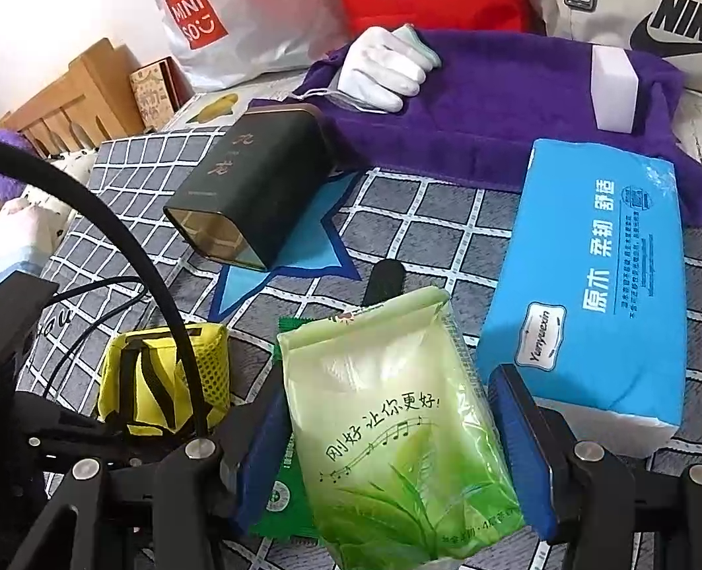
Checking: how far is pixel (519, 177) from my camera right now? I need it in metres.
0.246 metres.
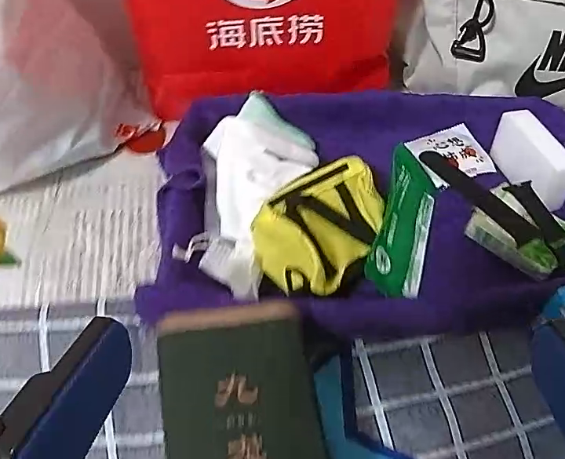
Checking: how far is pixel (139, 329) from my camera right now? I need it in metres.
0.304 metres.
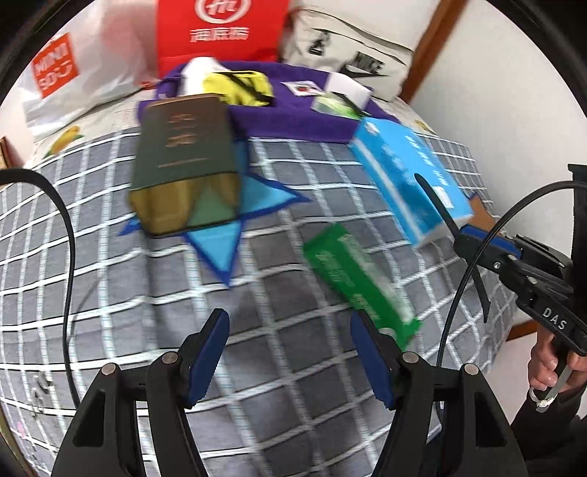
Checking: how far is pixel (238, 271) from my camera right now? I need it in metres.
0.165 metres.
